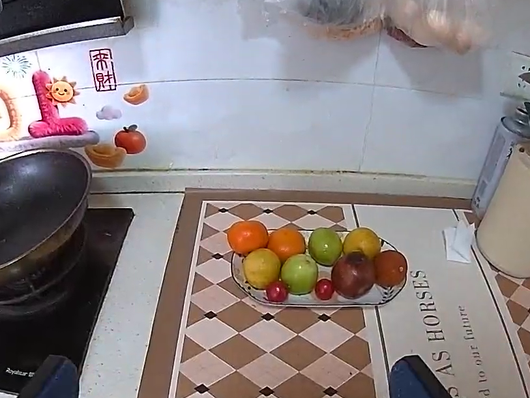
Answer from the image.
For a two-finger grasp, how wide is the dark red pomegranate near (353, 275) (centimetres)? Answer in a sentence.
It's about 6.4 centimeters across.
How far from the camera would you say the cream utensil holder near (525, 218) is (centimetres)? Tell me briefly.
53.6 centimeters from the camera.
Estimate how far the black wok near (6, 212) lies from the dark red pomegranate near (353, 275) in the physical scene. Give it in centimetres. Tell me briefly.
approx 60.6 centimeters
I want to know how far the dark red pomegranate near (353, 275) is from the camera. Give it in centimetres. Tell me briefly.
Close to 54.8 centimeters.
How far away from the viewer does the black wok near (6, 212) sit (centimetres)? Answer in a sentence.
The depth is 65.3 centimeters.
